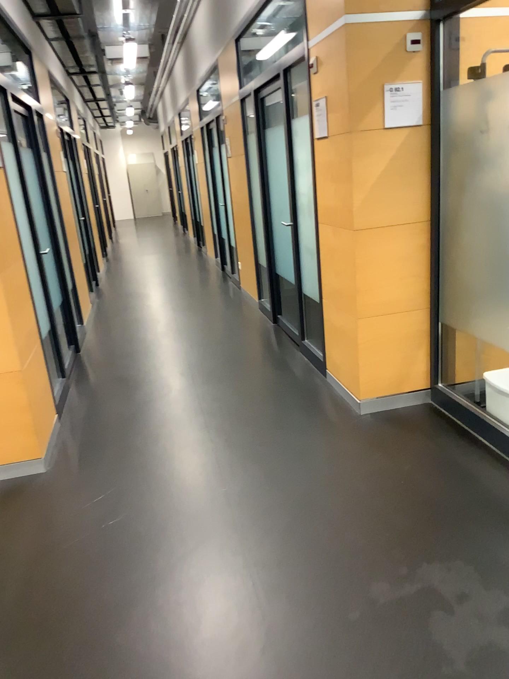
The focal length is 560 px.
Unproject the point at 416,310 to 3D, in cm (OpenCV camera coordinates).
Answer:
(94, -13, 325)

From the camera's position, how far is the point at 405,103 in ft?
9.48

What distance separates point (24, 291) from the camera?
9.98 feet

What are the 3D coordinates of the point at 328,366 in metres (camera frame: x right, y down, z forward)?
(0.49, 0.22, 3.62)

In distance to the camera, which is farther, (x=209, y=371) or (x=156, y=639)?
(x=209, y=371)

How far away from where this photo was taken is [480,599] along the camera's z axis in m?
1.89

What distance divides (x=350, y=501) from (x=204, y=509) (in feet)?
2.15

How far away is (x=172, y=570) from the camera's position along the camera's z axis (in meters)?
2.16

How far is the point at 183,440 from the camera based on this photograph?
3.20 m

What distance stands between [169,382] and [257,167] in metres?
2.12

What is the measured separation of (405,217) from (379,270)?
32 cm

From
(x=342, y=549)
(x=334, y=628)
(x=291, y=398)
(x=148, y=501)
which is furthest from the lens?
(x=291, y=398)

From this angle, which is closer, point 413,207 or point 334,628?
point 334,628

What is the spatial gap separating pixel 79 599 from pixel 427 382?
7.43 ft

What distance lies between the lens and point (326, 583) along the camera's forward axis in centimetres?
202

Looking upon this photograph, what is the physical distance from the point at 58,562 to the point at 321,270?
201cm

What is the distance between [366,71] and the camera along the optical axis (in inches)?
111

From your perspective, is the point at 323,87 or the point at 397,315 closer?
the point at 323,87

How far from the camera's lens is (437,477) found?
2623 mm

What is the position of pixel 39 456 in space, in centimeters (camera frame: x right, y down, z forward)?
(-116, 68, 306)

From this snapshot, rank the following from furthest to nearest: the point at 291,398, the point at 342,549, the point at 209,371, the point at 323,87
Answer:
the point at 209,371
the point at 291,398
the point at 323,87
the point at 342,549

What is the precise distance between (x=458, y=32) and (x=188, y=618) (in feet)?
9.82

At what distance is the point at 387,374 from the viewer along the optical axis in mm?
3311
